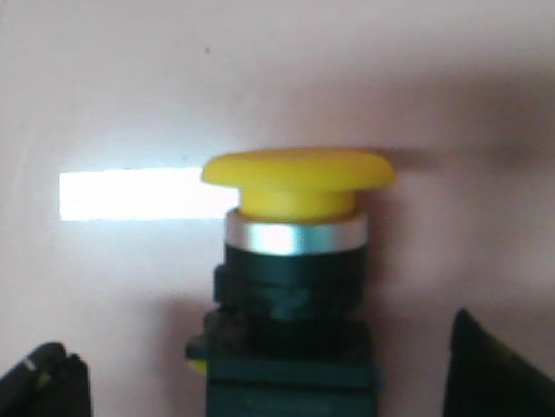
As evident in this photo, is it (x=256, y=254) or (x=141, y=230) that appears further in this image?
(x=141, y=230)

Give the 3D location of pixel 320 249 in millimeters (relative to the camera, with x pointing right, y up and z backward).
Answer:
(8, -8, -118)

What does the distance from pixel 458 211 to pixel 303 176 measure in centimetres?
5.0

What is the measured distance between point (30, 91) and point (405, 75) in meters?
0.091

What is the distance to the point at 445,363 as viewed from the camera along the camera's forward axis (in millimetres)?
150

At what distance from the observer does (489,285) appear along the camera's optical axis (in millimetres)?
150

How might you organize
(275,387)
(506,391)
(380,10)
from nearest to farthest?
(506,391) < (275,387) < (380,10)

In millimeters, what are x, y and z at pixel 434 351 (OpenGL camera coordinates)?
(37, -34, -151)

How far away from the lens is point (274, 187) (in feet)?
0.384

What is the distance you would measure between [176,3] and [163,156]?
0.037 m

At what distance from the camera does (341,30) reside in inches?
5.87

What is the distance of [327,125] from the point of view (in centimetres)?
15.0

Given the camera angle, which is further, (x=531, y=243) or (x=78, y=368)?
(x=531, y=243)

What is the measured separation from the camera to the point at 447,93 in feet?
0.486

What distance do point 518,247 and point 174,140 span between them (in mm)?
84

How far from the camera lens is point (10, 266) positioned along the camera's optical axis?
0.517 ft

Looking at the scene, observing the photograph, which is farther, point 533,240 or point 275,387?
point 533,240

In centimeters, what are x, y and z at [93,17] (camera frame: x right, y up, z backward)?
(-4.5, 4.6, -15.3)

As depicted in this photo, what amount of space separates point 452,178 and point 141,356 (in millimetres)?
86

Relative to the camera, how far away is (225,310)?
0.435 ft

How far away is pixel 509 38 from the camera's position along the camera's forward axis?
147mm

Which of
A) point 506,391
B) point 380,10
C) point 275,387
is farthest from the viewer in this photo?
point 380,10
